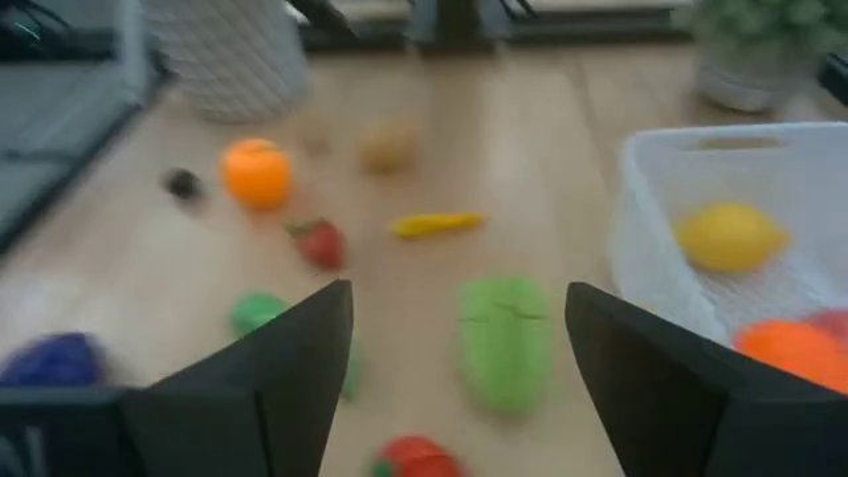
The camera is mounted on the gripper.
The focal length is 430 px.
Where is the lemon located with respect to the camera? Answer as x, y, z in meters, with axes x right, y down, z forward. (0.186, 0.001, 0.257)
